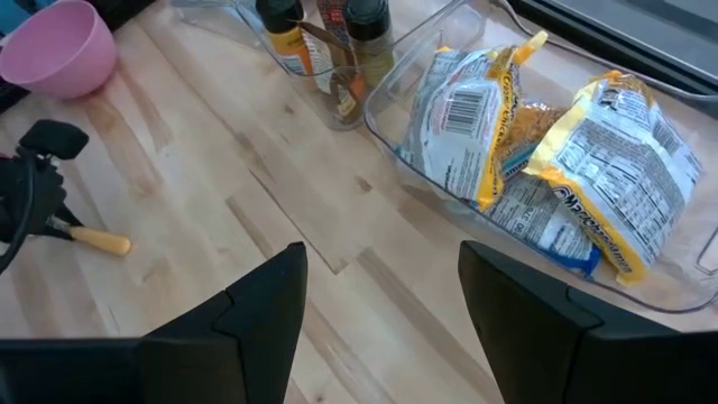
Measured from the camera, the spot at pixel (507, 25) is 42.7 cm away.
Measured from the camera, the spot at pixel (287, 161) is 41.8 cm away.
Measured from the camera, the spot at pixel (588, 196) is 24.9 cm away.
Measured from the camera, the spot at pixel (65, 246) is 43.7 cm away.
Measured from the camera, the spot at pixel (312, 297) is 34.9 cm away.
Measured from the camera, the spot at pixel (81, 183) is 47.3 cm away.
